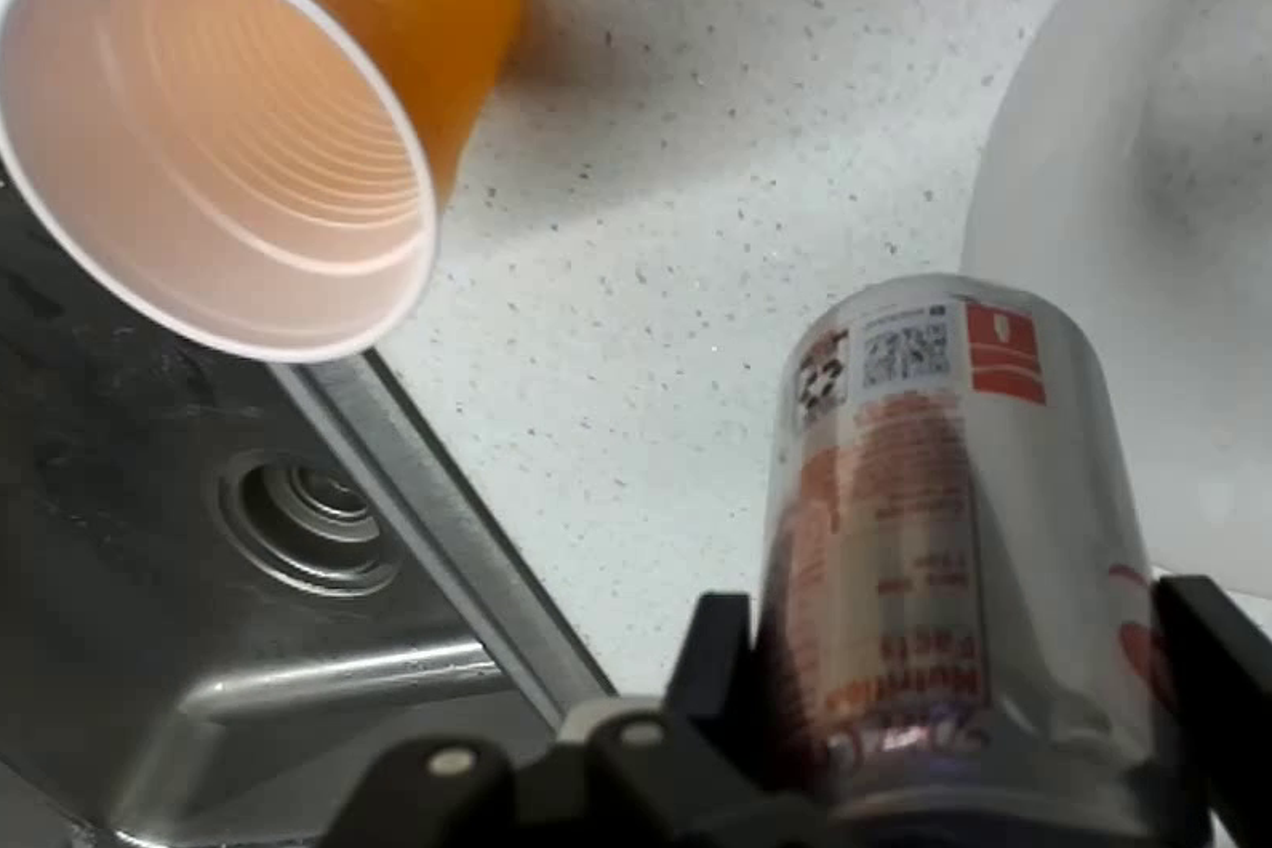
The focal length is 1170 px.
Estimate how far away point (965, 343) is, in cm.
18.0
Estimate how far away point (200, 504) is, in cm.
65.6
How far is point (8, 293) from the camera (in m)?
0.574
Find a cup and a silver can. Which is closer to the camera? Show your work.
Cup: pixel (231, 100), depth ~ 25.9 cm
Silver can: pixel (962, 656), depth ~ 13.5 cm
Compare the depths: 13.5 < 25.9
Closer to the camera: silver can
